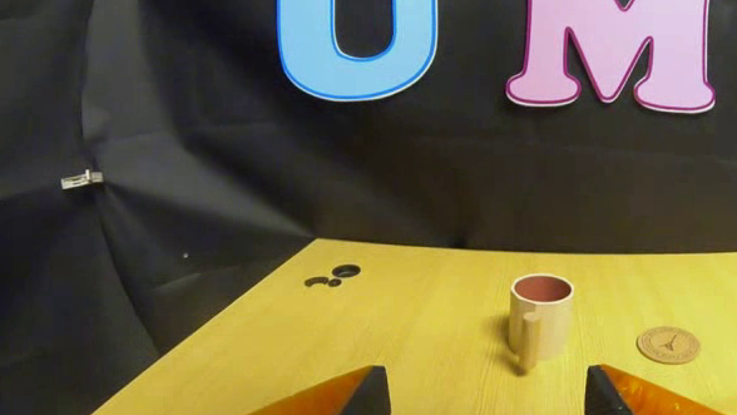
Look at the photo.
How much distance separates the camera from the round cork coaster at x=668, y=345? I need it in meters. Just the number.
0.376
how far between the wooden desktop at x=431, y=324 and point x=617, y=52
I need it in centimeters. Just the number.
54.0
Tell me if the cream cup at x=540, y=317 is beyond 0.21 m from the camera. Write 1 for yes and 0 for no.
1
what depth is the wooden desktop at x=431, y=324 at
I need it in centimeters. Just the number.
53.3
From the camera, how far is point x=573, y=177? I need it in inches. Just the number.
23.7
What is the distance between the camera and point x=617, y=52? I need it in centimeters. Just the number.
48.0
